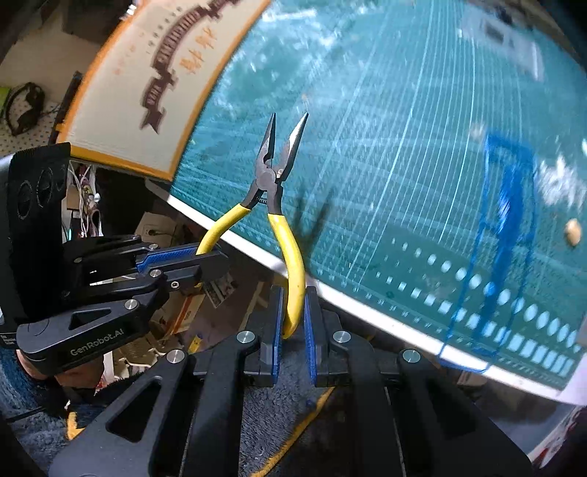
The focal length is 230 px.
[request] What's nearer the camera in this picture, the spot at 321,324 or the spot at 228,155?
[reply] I'd say the spot at 321,324.
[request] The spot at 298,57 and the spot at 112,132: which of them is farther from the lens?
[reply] That's the spot at 298,57.
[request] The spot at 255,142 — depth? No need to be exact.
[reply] Depth: 19 centimetres.
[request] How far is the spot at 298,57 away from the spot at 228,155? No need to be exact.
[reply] I'd say 13 centimetres.
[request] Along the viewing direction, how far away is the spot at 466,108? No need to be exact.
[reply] I'd say 10 centimetres.
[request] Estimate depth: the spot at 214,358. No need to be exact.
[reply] The camera is 7 centimetres from the spot at 214,358.
